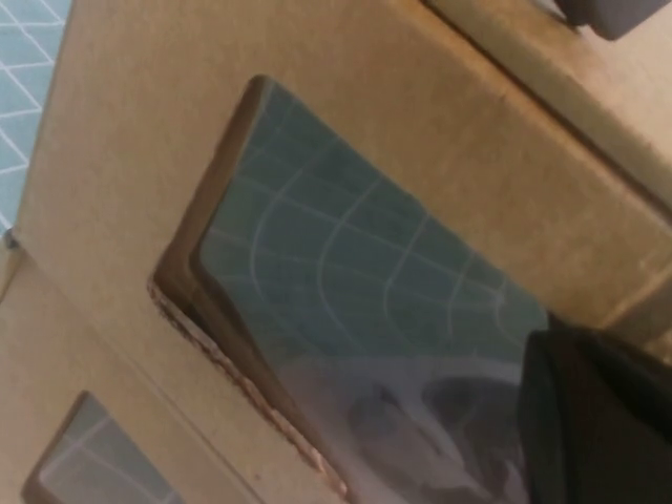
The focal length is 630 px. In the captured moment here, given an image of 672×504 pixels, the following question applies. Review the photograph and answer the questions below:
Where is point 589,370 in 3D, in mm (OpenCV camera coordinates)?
(39, 17, 96)

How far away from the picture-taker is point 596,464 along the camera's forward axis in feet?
0.227

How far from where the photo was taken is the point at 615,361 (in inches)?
3.88

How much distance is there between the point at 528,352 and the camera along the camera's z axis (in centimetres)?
11.3

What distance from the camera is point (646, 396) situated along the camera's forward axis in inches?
3.54

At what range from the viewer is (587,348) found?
104mm

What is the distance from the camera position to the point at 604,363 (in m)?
0.098

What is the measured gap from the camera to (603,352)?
0.101 metres

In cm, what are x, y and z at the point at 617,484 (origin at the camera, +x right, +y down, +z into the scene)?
(2.9, 2.3, 6.4)

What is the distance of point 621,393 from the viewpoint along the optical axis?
0.293 ft

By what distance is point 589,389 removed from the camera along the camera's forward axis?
89 mm
